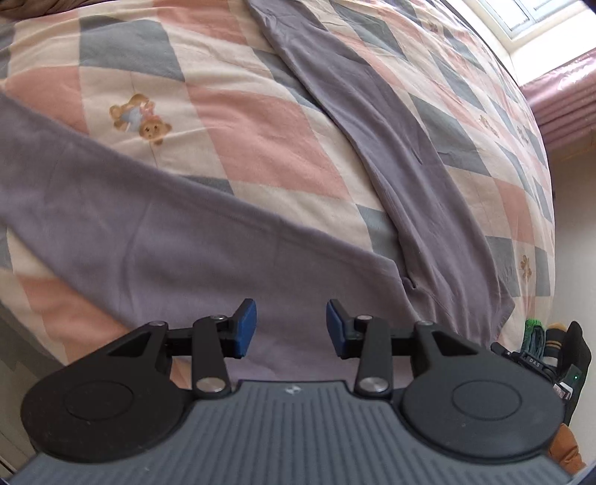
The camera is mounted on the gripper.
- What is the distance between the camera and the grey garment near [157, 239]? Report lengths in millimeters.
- 227 millimetres
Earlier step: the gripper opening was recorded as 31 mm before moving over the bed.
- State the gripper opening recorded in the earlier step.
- 31 mm
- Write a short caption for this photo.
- Mauve-grey pants on a checkered bed
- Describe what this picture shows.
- A two-fingered gripper with blue-tipped jaws is held above a mauve-grey garment spread over a pink, cream and grey checkered bedcover, with part of a window at the upper right.
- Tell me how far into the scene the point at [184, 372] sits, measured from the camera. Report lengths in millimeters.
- 206 millimetres
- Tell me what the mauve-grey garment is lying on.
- A checkered bedcover
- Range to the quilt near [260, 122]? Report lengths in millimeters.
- 293 millimetres
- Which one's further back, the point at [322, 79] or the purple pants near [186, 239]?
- the point at [322, 79]
